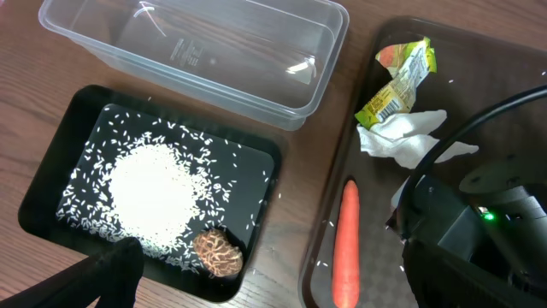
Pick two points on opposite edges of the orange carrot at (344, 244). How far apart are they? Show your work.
Actual size ≈ 2.6 cm
Edges: (335, 244), (358, 244)
Size in pixels = 358 - 335 = 23 px
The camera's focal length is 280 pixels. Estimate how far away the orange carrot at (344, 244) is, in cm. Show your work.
Distance from the camera = focal length * actual size / size in pixels = 280 * 2.6 / 23 = 31.7 cm
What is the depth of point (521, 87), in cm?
36.5
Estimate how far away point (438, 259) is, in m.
0.078
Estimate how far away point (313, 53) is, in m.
0.375
